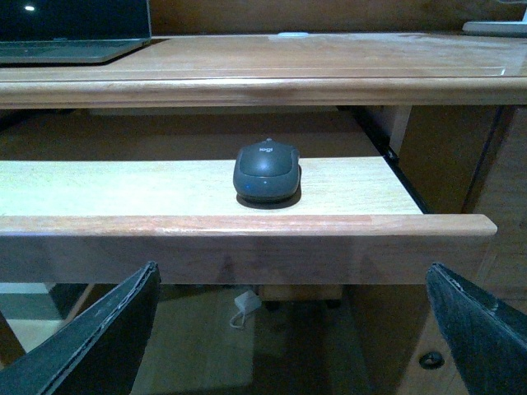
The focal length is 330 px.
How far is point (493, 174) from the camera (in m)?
0.384
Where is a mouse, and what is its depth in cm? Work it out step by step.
Position in the image: (266, 177)
Opposite edges: (234, 170), (299, 170)
Size in pixels = 299 − 234 = 65 px
Physical size ≈ 5.4 cm
Depth = focal length × physical size ÷ size in pixels = 330 × 5.4 ÷ 65 = 27.4 cm
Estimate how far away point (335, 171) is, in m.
0.322
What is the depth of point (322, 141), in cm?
38.5
